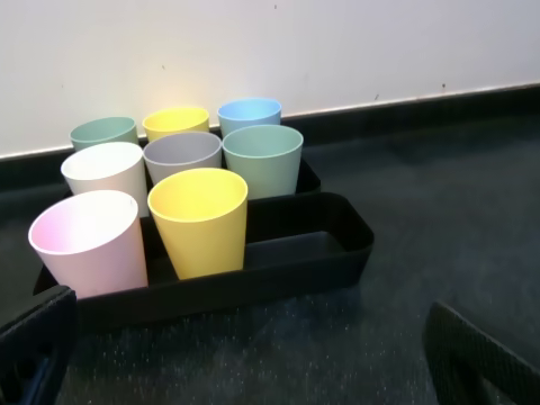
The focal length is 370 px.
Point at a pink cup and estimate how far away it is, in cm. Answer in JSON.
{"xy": [86, 232], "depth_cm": 29.1}
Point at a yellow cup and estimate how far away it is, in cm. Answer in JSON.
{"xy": [198, 198], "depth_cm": 31.0}
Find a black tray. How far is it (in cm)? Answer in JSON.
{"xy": [311, 236], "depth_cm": 36.1}
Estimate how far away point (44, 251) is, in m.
0.23
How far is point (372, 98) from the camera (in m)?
0.55
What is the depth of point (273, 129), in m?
0.39
